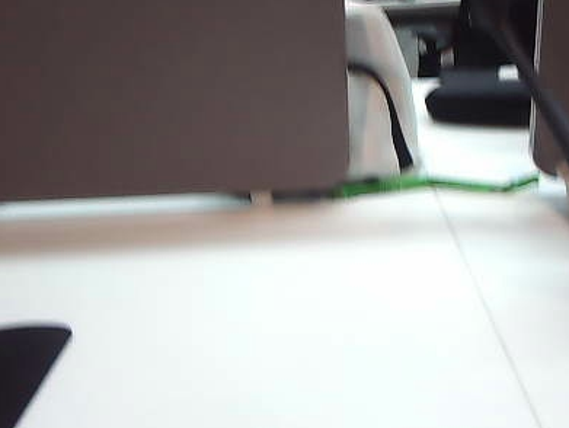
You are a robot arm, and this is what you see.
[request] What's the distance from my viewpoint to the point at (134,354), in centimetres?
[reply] The point at (134,354) sits about 49.7 cm away.
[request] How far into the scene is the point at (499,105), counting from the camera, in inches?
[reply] 39.0 in or so.
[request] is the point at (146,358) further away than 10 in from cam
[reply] yes
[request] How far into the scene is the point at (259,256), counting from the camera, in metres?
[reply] Looks like 0.640 m.
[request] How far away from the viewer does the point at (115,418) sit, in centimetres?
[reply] The camera is 43.0 cm from the point at (115,418).
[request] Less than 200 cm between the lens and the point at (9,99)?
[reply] yes
